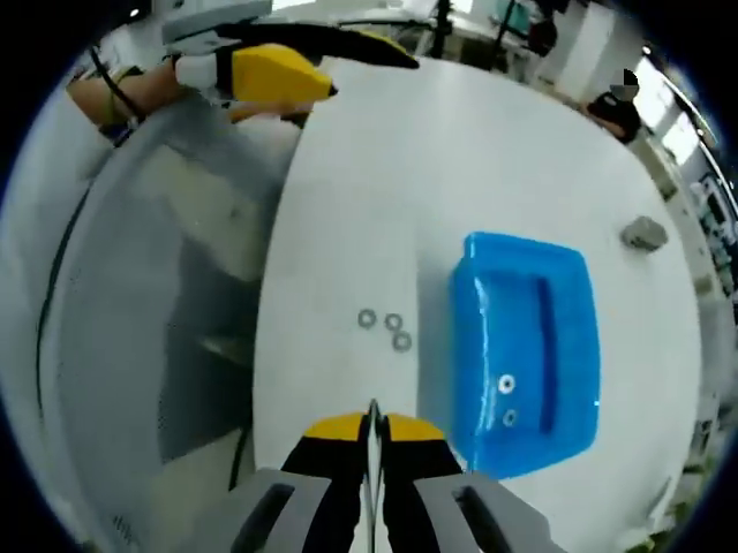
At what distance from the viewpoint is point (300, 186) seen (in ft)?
0.750

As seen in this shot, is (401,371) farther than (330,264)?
No

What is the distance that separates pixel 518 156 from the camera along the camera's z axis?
260mm

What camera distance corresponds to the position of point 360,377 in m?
0.176

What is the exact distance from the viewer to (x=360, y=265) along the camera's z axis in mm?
202

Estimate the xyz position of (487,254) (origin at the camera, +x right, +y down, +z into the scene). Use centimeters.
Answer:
(8.8, -3.1, 17.0)

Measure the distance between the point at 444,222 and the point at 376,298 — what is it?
100 millimetres

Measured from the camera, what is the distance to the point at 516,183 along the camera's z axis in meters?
0.241

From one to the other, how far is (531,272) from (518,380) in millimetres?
98

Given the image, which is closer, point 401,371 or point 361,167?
point 401,371

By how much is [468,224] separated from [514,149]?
0.623 feet

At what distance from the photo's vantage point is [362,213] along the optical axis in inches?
8.59

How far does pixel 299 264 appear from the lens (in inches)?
7.95

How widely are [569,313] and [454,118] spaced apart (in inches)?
12.13

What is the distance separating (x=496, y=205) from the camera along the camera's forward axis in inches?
8.97

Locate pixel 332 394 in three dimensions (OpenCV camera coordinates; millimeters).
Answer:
(-30, 75, 172)

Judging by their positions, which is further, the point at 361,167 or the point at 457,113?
the point at 457,113

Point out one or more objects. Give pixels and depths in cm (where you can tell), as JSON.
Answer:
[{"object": "tweezers", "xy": [371, 416]}, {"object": "blue container", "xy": [536, 300], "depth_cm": 19.3}]
